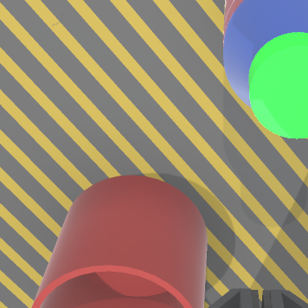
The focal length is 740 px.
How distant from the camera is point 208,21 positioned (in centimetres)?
32.4

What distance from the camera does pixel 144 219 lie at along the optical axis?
1.076 feet

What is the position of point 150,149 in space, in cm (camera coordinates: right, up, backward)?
(-0.1, 0.2, -35.5)

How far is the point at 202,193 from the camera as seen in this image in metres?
0.363

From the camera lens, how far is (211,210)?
0.367 metres

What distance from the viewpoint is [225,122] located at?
1.131ft

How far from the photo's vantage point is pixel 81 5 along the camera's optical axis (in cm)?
32.6

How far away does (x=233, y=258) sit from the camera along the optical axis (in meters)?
0.379

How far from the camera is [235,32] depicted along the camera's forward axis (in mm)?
243

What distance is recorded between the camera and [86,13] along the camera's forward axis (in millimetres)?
328
